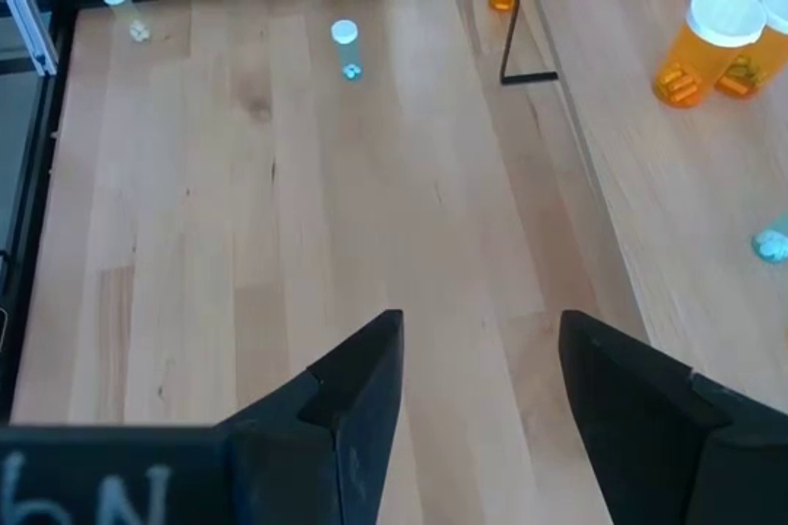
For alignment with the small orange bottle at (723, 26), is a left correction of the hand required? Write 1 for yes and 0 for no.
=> 0
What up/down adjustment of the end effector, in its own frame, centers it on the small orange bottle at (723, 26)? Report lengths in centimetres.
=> 9 up
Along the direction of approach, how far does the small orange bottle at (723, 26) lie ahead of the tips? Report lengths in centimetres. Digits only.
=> 23
